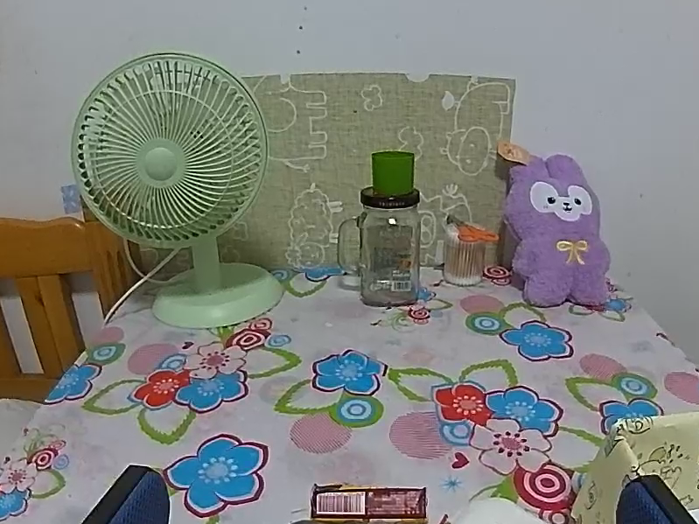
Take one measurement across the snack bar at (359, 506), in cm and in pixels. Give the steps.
Physical size ~ 7.3 cm
Edge pixels: (311, 504), (427, 509)
Size in the image = sqrt((427 - 311)**2 + (509 - 504)**2) = 116 px
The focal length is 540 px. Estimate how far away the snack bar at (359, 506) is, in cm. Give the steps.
Distance from the camera = focal length * physical size / size in the image = 540 * 7.3 / 116 = 34.0 cm
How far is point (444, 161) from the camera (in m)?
0.749
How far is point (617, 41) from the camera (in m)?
0.674
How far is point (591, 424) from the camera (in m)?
0.461
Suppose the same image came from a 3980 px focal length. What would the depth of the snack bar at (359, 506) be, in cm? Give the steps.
Distance from the camera = focal length * physical size / size in the image = 3980 * 7.3 / 116 = 250.5 cm
